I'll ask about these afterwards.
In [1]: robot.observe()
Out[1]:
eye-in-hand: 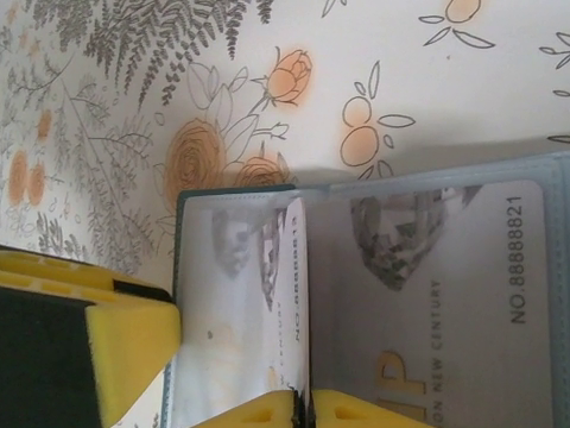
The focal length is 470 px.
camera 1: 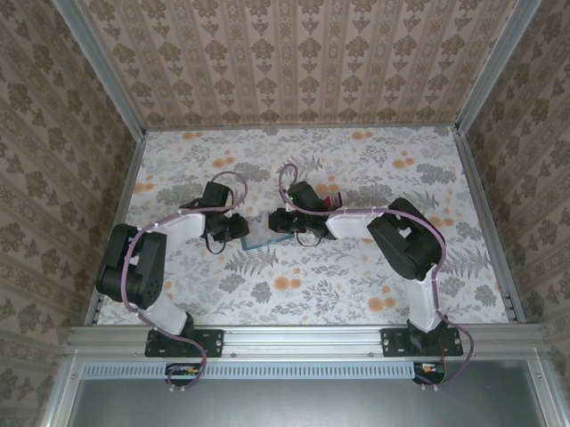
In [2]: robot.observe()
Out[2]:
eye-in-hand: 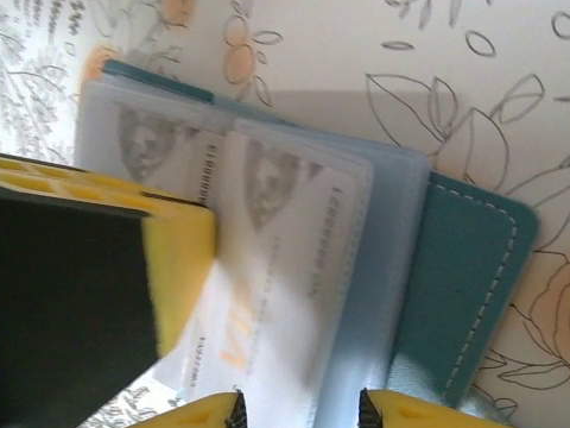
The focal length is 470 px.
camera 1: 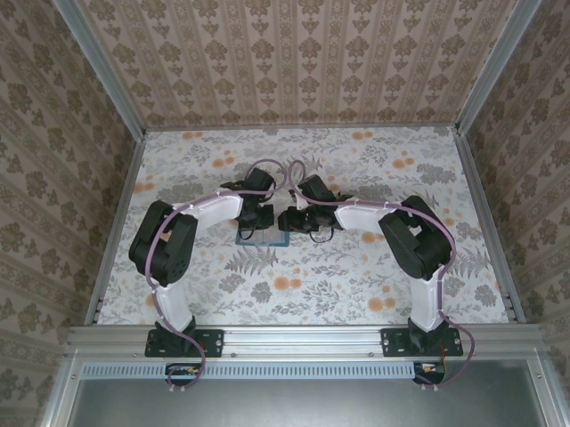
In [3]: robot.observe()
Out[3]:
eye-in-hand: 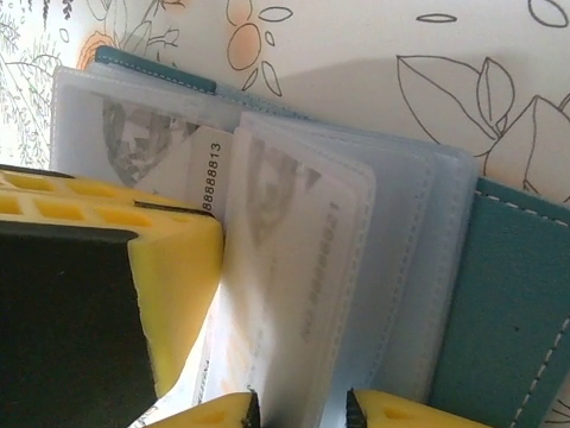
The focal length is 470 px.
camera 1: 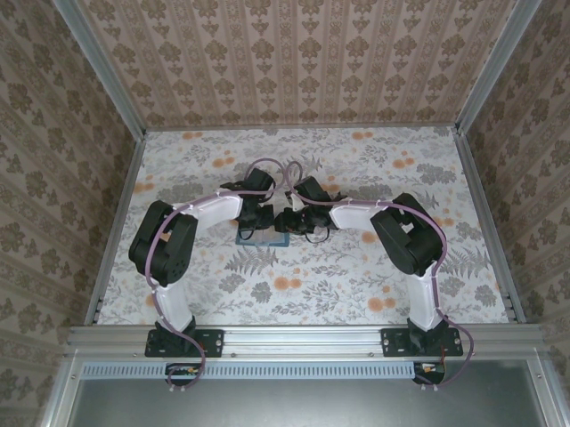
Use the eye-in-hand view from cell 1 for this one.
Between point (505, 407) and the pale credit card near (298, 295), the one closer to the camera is point (505, 407).
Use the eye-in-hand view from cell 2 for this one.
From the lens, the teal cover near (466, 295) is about 3.8 inches away.
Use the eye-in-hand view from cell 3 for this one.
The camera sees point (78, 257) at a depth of 2.9 inches.
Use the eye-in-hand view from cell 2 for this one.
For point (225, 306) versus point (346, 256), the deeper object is point (225, 306).
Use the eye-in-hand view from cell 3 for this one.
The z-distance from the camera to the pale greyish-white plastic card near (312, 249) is 3.2 inches.
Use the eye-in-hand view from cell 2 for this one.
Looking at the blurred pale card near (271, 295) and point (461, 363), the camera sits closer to point (461, 363).
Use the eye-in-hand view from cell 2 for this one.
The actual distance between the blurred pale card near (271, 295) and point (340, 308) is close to 0.8 inches.
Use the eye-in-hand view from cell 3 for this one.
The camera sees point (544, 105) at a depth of 2.9 inches.
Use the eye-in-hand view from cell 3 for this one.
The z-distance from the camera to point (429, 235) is 3.1 inches.
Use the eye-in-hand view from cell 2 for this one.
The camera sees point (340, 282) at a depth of 4.2 inches.
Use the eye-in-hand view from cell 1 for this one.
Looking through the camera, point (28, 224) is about 12.3 inches away.
